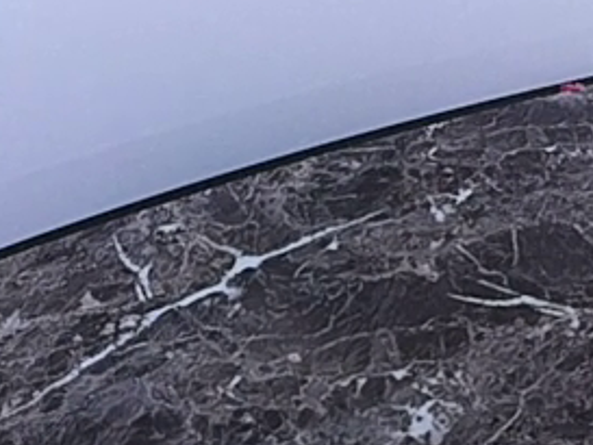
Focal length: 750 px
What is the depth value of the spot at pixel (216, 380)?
16.2 in
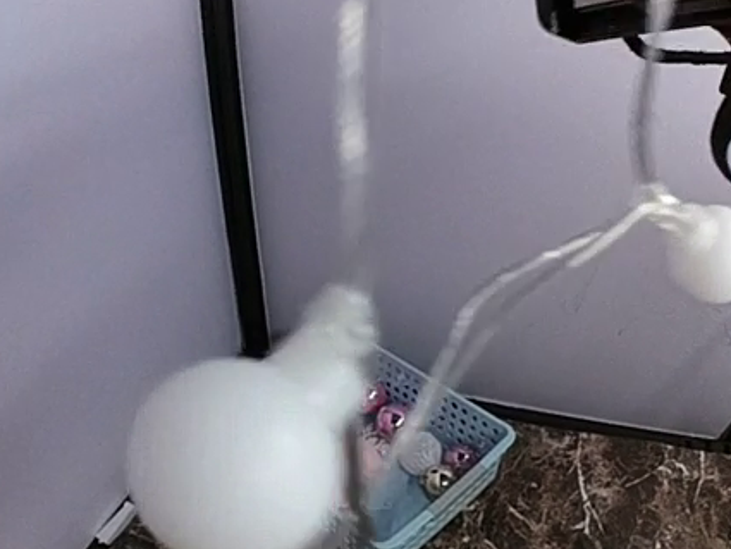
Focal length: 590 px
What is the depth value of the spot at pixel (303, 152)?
28.8 in
